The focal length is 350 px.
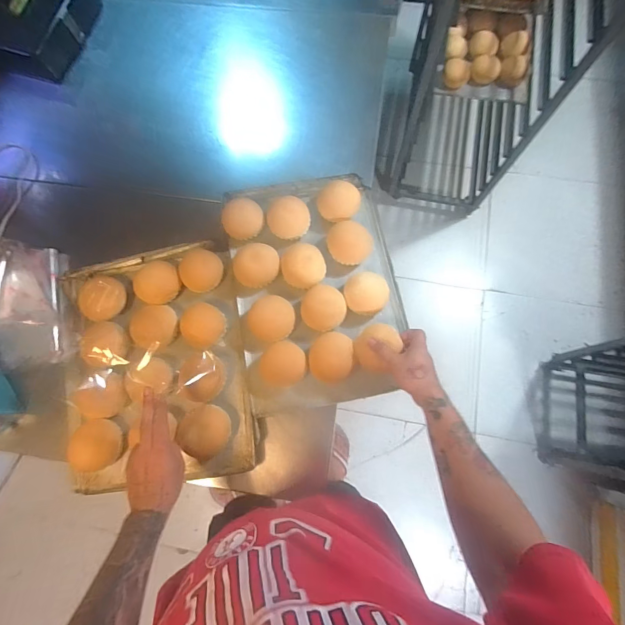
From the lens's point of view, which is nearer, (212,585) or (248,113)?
(212,585)

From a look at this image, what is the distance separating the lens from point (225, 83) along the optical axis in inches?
36.11

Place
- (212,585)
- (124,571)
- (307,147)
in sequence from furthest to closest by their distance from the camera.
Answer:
1. (307,147)
2. (124,571)
3. (212,585)

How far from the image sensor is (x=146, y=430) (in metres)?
0.536

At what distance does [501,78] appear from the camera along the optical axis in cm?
117.5

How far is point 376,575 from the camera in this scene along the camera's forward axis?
0.347 m

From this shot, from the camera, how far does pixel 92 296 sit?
0.702 m

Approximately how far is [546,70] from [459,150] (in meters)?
0.597

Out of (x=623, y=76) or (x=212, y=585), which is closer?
(x=212, y=585)

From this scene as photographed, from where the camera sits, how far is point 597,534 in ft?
3.947

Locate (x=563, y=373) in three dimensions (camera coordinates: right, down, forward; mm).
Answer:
(965, 234, 1336)

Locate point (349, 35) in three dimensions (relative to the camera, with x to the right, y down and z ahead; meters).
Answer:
(0.100, -0.756, 0.950)

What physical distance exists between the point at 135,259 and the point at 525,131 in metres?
1.235

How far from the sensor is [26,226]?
801 mm

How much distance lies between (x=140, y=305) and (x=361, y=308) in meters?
0.463

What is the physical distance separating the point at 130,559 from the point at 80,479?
0.307 m

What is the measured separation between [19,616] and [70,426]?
5.037 feet

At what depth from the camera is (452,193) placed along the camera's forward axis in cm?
162.9

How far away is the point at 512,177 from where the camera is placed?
5.196 feet

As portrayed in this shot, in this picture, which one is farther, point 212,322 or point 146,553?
point 212,322

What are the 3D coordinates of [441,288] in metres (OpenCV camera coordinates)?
(0.586, -0.109, 1.576)

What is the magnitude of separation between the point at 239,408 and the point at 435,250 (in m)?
1.254

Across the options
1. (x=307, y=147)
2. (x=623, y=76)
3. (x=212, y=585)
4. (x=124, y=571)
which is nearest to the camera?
(x=212, y=585)
